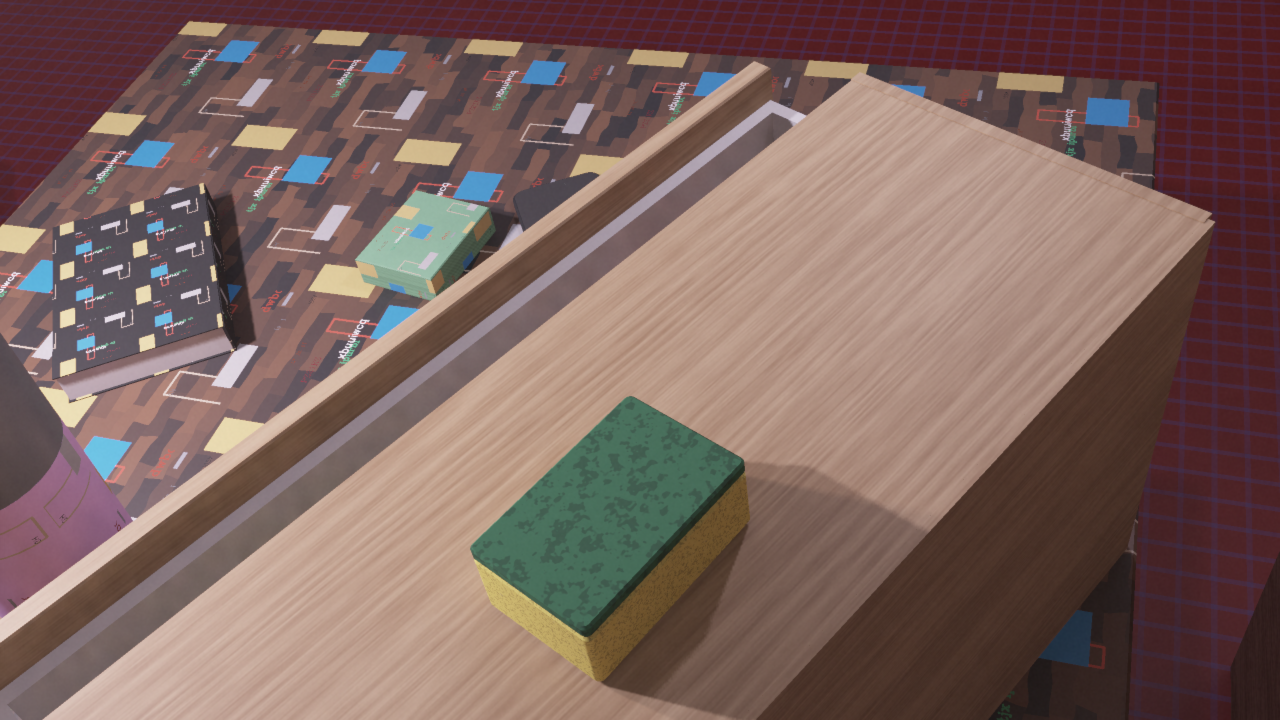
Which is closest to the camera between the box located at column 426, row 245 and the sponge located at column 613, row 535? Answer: the sponge
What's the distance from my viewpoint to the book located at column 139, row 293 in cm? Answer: Somewhere near 95 centimetres.
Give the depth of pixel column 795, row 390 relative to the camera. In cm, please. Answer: Somewhere near 51 centimetres.
